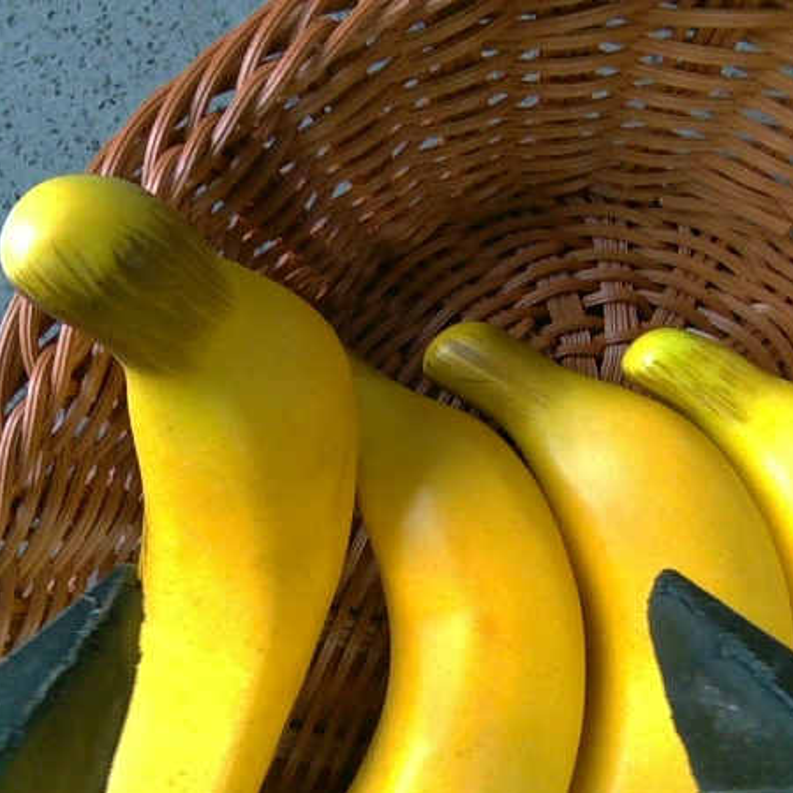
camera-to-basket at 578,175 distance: 15.9 cm
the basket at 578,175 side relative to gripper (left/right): Right
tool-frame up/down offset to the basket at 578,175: Up 4.1 cm
